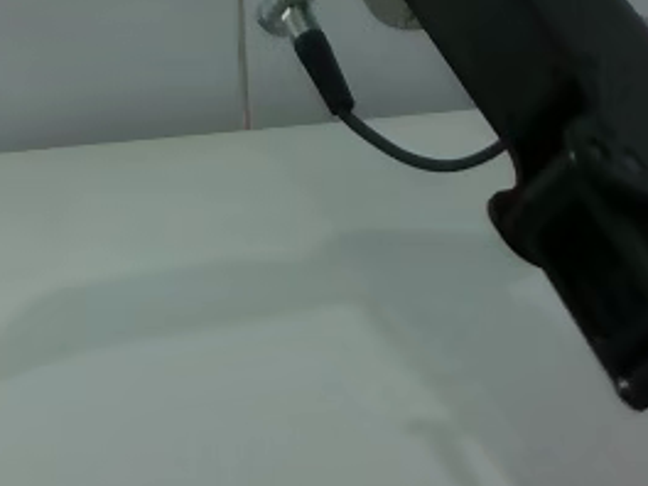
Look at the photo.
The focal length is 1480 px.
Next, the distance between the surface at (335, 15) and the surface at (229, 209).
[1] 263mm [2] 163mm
2
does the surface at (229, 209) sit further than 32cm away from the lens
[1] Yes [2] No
1
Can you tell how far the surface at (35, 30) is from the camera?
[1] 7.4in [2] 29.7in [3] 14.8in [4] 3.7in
2
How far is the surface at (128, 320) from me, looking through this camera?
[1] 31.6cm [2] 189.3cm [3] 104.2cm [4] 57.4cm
4
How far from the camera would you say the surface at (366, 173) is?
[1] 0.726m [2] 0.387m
1
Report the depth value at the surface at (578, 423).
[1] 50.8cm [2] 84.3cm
1
